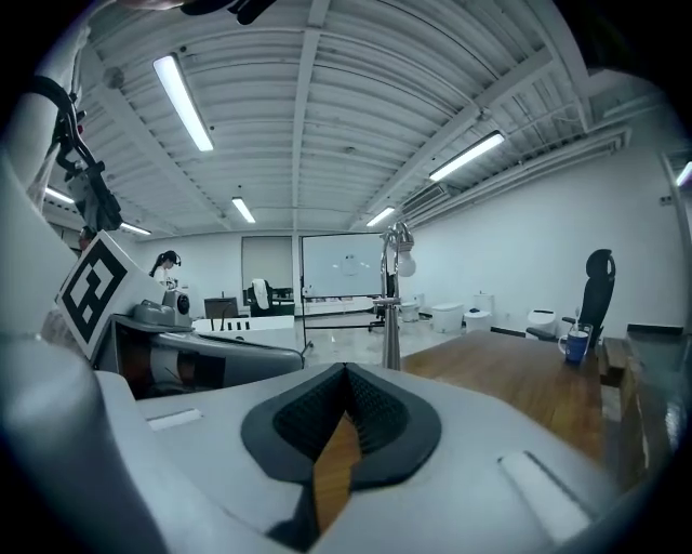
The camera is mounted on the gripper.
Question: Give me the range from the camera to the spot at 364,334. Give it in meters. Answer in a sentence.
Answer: The spot at 364,334 sits 2.948m from the camera.

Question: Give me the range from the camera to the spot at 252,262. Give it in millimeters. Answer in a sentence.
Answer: The camera is separated from the spot at 252,262 by 3927mm.

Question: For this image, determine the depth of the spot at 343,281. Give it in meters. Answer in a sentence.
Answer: The spot at 343,281 sits 2.172m from the camera.

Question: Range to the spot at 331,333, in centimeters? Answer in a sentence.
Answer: The depth of the spot at 331,333 is 309.0cm.

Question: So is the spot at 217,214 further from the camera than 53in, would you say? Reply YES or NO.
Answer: YES

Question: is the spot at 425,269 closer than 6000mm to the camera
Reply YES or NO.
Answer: YES

